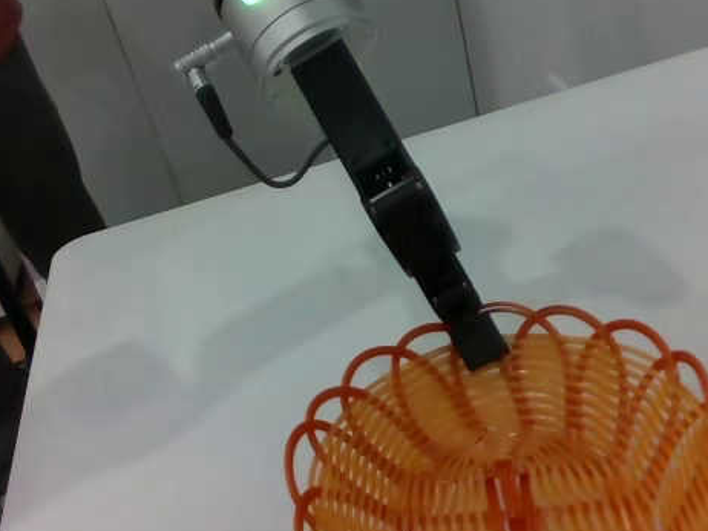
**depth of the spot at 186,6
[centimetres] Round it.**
The spot at 186,6 sits about 165 centimetres away.

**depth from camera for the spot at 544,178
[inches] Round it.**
27 inches from the camera.

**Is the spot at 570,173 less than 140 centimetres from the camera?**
Yes

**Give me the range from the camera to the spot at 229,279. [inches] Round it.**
Around 25 inches.

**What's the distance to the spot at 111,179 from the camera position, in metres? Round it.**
Depth: 1.79 metres.

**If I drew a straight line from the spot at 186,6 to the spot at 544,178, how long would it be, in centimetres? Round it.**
114 centimetres or so.

